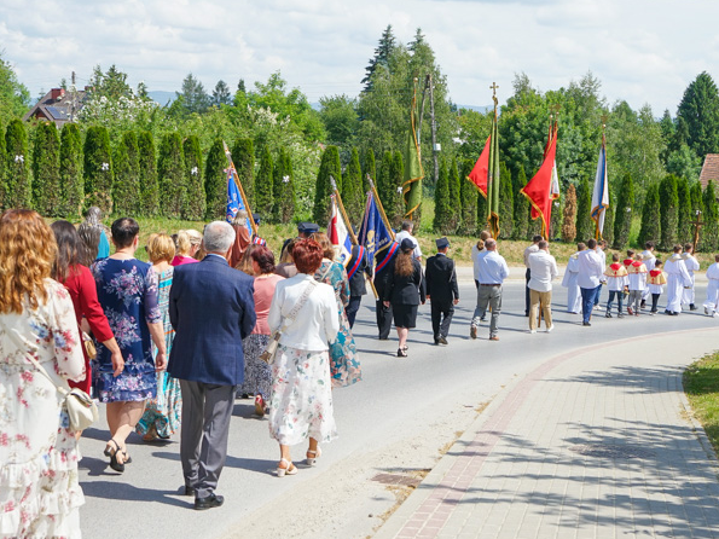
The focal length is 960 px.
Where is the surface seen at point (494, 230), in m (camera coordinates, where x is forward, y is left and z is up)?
(24.75, -3.48, 1.01)

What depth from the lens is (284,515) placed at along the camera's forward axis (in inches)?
259

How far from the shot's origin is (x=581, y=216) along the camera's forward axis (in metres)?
41.7

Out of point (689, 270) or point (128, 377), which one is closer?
point (128, 377)

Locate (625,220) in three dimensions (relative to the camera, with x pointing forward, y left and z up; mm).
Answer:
(42455, -11730, 2163)

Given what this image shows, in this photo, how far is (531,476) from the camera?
24.8 ft

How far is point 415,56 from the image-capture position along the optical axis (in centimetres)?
7522

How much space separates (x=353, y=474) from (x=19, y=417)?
371 cm

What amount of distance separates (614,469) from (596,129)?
60419mm

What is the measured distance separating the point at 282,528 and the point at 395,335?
11.1 m

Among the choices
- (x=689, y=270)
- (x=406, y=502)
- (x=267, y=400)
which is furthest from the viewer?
(x=689, y=270)

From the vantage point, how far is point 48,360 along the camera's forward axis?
4.60 meters

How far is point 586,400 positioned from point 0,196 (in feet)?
69.9

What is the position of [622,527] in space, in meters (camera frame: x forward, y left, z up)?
(6.25, -1.70, -1.67)

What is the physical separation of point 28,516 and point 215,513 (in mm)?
2189

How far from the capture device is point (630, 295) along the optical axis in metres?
24.9

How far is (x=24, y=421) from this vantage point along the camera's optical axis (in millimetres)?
4528

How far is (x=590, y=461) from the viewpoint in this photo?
8.21m

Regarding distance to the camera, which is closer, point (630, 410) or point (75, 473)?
point (75, 473)

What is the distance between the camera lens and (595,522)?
633cm

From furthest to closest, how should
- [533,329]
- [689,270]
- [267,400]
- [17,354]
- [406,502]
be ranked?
1. [689,270]
2. [533,329]
3. [267,400]
4. [406,502]
5. [17,354]

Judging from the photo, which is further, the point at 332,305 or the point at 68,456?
the point at 332,305

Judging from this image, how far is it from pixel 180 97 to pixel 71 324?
59945 mm
